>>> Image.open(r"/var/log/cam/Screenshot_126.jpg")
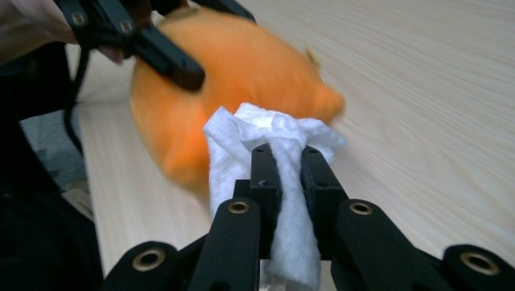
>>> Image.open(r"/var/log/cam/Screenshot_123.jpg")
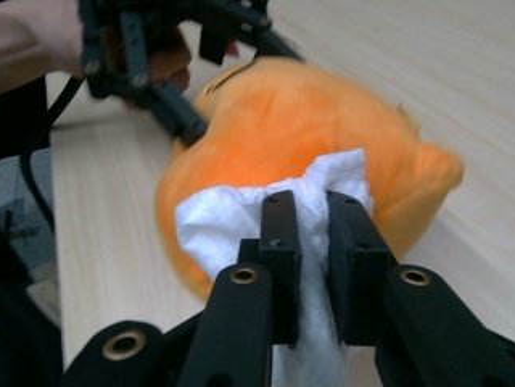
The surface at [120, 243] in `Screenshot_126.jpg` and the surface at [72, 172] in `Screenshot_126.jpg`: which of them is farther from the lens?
the surface at [72, 172] in `Screenshot_126.jpg`
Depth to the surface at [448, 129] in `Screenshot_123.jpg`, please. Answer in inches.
9.5 inches
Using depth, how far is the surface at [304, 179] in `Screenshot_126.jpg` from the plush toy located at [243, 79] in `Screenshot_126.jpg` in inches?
3.0 inches
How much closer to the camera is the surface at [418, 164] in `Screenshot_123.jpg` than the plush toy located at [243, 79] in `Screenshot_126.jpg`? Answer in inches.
1.1 inches
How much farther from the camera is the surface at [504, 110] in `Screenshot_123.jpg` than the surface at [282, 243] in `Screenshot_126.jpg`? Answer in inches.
6.8 inches
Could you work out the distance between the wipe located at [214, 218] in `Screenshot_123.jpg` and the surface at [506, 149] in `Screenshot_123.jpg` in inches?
8.7 inches
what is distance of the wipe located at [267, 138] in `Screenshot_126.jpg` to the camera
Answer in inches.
4.0 inches
